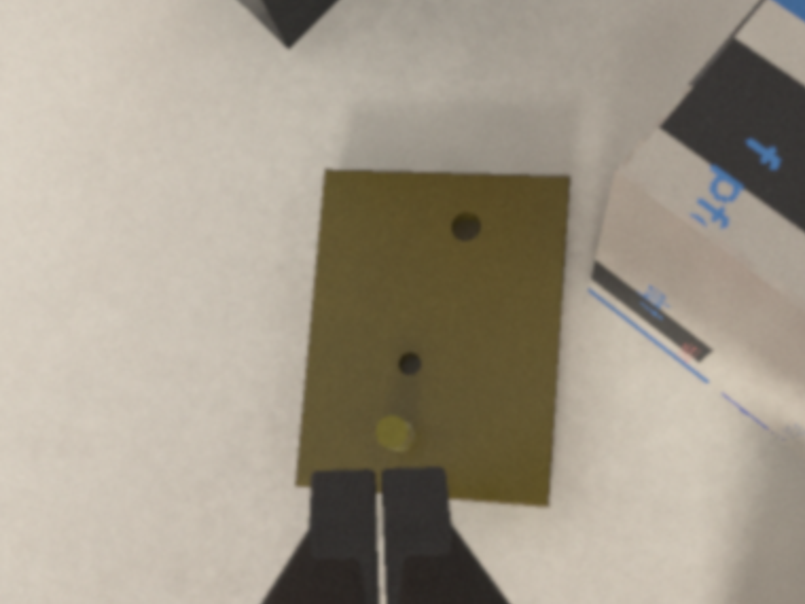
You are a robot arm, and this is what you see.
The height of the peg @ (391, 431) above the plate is 0.01m.
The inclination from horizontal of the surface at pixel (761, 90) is 0 deg.
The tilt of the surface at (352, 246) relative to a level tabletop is 0 deg.
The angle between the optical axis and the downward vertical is 15 deg.
